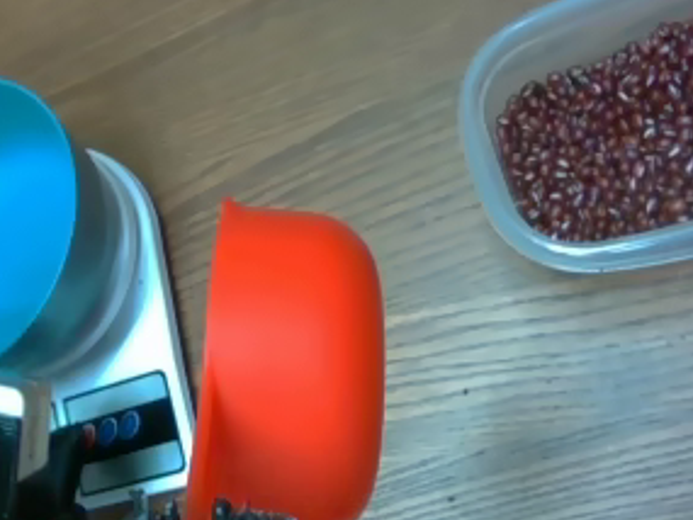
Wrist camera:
- Which is the more distant of the point at (310, 93) and the point at (307, 470)?
- The point at (310, 93)
- Which has the lower depth value, the point at (3, 506) or the point at (365, 331)?
- The point at (365, 331)
- How far away from the viewer does the point at (592, 188) sit (inches)?
- 14.3 inches
- At what distance from the camera does the point at (120, 32) appear (inches)?
- 20.4 inches
